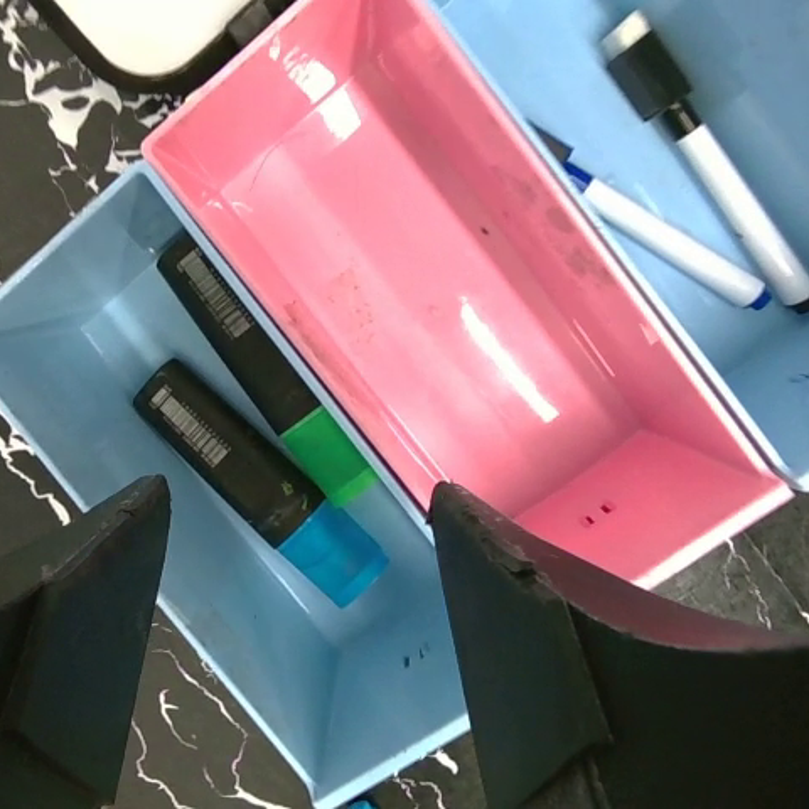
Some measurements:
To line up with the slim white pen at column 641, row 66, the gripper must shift right.
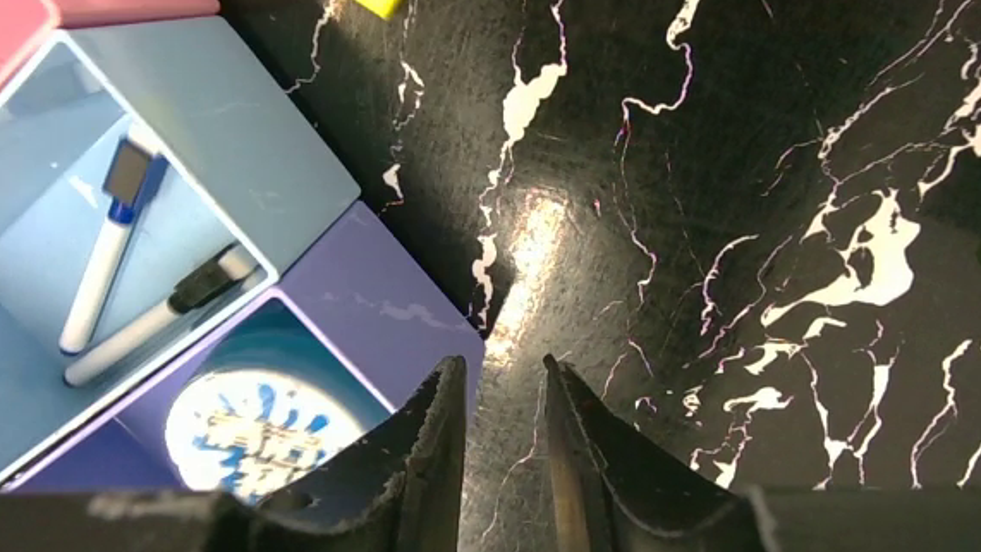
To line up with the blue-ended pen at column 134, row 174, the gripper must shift left.
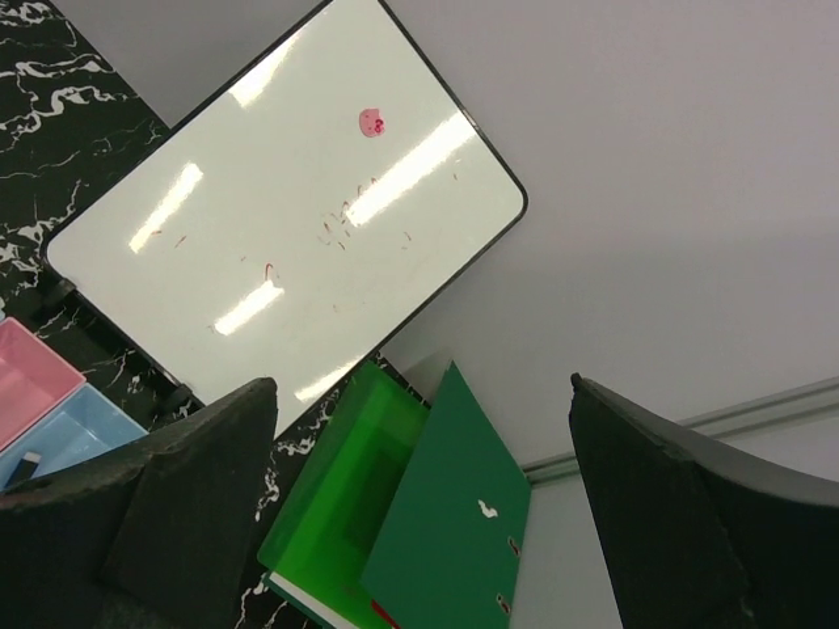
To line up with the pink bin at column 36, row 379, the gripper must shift left.
